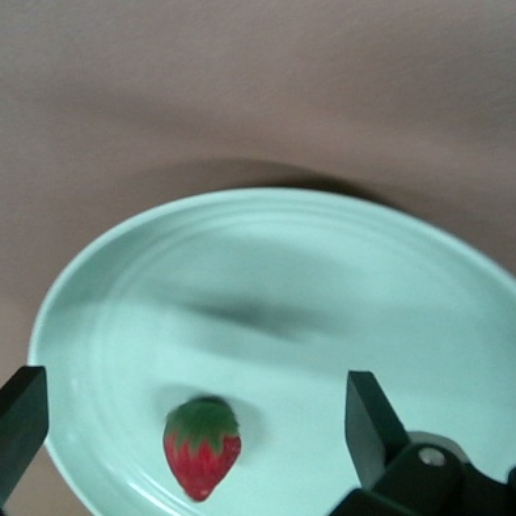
Q: my fingertips and the small red strawberry seen at (x=203, y=443): how far apart in cm? Leave out the unit.
A: 4.8
Q: how do i move the hand so it points straight at the pale mint-green plate seen at (x=246, y=296), left/right and up/down
[cm] Leave out the unit. Count right and up as positive.
A: 1.7, 2.7
Q: How far from the camera would you say the pale mint-green plate seen at (x=246, y=296) is in cm? Leave out the unit.
A: 18.8
